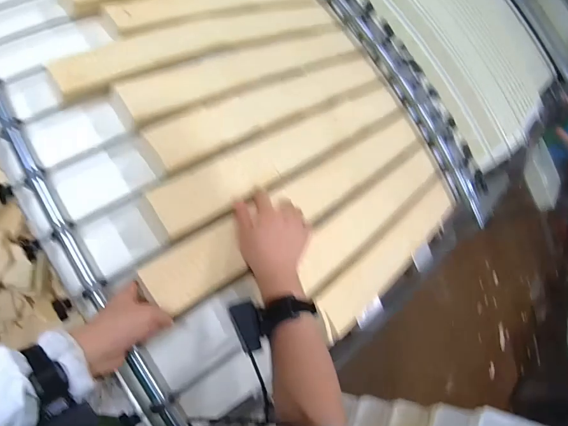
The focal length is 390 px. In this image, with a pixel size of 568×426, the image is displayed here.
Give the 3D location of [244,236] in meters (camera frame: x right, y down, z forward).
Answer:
(-0.055, 0.032, 0.543)

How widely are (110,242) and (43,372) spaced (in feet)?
0.863

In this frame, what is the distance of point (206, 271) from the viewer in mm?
535

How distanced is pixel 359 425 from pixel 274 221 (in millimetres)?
752

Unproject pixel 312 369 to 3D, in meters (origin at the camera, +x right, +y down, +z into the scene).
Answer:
(0.039, 0.176, 0.425)

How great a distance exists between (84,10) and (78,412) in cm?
66.5

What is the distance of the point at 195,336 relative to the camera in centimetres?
54.8

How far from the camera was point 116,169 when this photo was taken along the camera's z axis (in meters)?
0.564

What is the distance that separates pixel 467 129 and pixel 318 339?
3.768 ft

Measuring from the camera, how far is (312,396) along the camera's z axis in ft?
1.327

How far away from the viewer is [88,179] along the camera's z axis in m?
0.534

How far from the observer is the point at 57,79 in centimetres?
52.6

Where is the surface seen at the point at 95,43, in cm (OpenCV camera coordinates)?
(-30.5, -31.1, 58.4)

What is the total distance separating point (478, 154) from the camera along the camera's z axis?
1270mm

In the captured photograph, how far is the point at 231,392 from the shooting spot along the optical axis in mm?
553

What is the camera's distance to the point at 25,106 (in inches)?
20.21
